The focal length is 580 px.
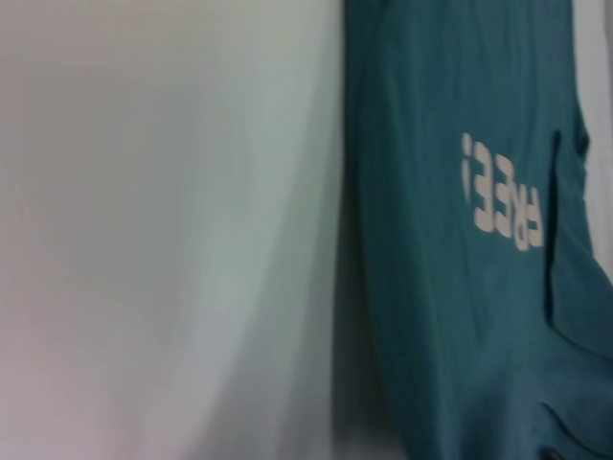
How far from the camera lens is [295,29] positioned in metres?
0.21

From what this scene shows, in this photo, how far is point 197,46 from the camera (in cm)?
16.8

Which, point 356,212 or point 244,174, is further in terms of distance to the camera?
point 356,212

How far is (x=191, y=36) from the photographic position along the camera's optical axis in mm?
167

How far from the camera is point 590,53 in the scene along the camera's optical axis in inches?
30.64

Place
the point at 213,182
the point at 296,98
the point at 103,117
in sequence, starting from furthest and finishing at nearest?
the point at 296,98 → the point at 213,182 → the point at 103,117

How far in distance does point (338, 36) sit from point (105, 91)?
0.395 feet

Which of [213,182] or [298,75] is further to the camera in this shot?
[298,75]

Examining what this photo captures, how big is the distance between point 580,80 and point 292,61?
0.60 metres

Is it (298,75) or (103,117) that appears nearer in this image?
(103,117)

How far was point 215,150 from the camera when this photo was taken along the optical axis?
17.4 cm

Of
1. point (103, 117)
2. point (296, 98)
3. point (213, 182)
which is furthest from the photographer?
point (296, 98)

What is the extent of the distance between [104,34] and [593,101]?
0.76m

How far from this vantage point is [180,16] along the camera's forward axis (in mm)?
164

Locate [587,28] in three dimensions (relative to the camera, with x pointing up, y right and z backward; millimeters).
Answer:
(269, 374, -766)

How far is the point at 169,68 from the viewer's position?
0.16 meters

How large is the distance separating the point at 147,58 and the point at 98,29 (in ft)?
0.05

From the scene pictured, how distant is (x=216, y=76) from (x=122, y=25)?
0.03 m

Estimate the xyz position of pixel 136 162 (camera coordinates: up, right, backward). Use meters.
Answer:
(0.019, -0.043, -0.152)

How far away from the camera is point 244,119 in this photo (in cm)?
18.5

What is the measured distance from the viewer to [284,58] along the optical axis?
8.10 inches

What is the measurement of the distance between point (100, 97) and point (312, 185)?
0.300 feet

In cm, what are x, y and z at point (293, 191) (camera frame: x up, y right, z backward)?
(1.5, -0.2, -20.7)
